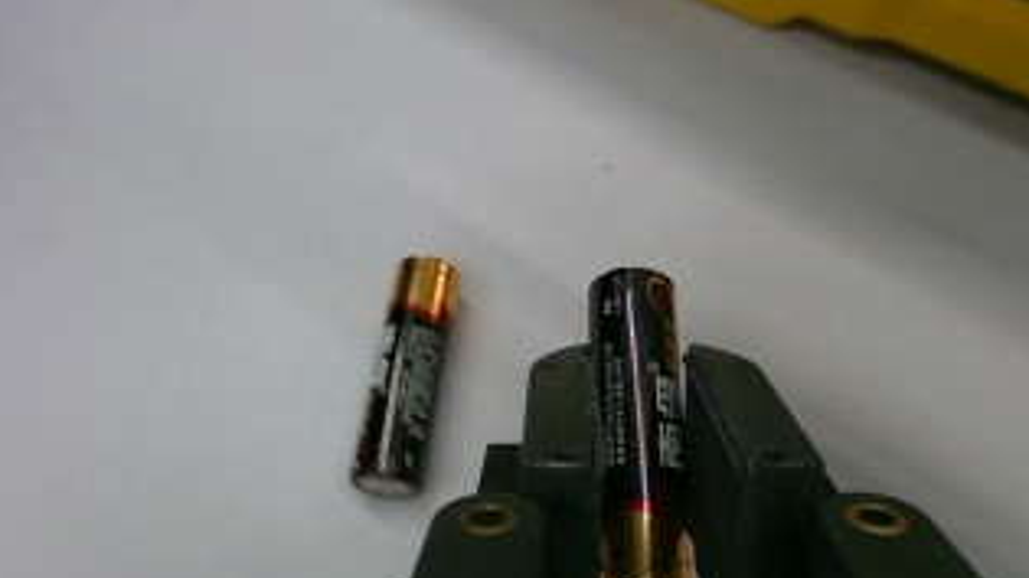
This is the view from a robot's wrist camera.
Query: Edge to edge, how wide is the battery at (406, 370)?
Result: 0.013 meters
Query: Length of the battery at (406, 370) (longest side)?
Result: 0.050 meters
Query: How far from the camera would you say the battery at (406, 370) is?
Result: 0.135 meters
